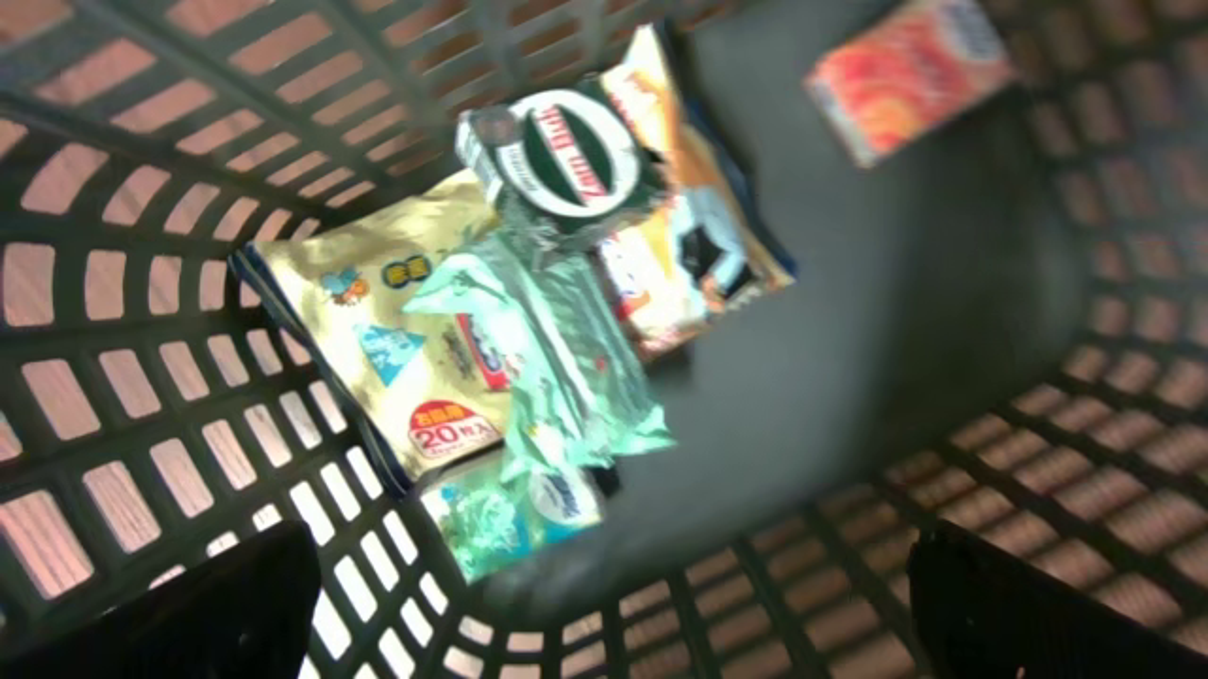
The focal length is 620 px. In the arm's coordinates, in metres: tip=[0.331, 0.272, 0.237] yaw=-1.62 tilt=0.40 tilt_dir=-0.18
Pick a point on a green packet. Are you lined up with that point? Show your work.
Green packet: pixel (586, 417)
Where the gripper would land: (585, 404)
Error right in the image ≈ 0.000 m
Error up in the image ≈ -0.005 m
Image right, in the arm's axes = (cos(yaw), sin(yaw)) = (cos(-1.62), sin(-1.62)) = (-0.049, -0.999)
Image up, in the arm's axes = (-sin(yaw), cos(yaw)) = (0.999, -0.049)
Move = error right × image right + error up × image up = 0.000 × (-0.049, -0.999) + (-0.005) × (0.999, -0.049) = (-0.005, 0.000) m
Goal = tip + move = (0.331, 0.272) + (-0.005, 0.000) = (0.326, 0.272) m
Length of the move = √((-0.005)² + 0.000²) = 0.005 m
Lined up (within 0.02 m)? 0.005 < 0.02, so yes
